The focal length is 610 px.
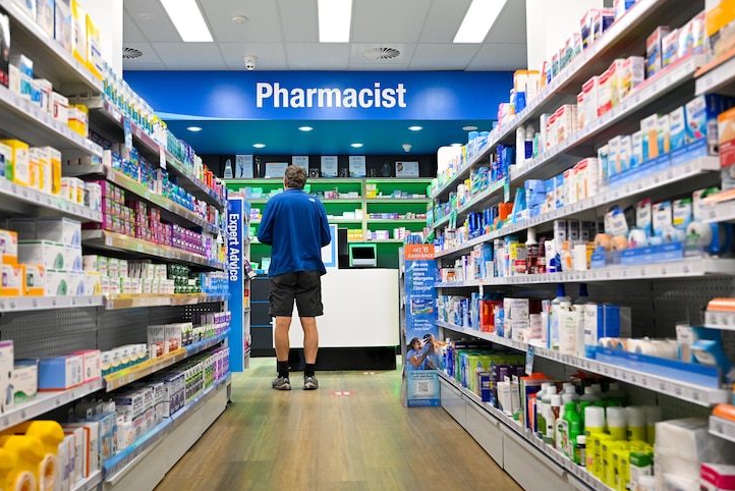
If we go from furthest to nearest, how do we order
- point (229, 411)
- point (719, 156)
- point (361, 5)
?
point (361, 5) > point (229, 411) > point (719, 156)

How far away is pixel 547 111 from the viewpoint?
3520mm

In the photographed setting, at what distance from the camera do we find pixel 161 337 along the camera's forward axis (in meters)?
3.67

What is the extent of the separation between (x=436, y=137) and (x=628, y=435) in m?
8.06

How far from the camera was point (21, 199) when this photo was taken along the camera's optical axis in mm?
2032

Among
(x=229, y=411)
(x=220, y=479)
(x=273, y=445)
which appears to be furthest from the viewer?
(x=229, y=411)

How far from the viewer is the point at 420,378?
545cm

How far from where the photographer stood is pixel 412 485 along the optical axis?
10.5 feet

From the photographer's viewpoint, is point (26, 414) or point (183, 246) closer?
point (26, 414)

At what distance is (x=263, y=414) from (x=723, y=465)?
392 cm

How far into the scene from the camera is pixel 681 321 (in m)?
2.54

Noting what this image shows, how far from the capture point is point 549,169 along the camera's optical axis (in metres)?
3.47

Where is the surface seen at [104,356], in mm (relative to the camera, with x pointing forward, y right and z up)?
(2696, -1175, -494)

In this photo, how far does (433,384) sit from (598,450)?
3197 millimetres

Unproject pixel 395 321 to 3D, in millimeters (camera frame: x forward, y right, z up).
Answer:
(7720, 357, -968)

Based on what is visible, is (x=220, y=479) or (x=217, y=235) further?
(x=217, y=235)

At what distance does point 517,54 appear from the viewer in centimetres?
827

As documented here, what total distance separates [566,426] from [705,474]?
95 cm

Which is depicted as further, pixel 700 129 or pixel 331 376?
pixel 331 376

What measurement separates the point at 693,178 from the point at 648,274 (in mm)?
376

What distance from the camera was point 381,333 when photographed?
7684 mm

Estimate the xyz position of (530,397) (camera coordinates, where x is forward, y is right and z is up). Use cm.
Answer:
(309, 84, -78)

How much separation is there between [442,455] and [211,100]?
6505mm
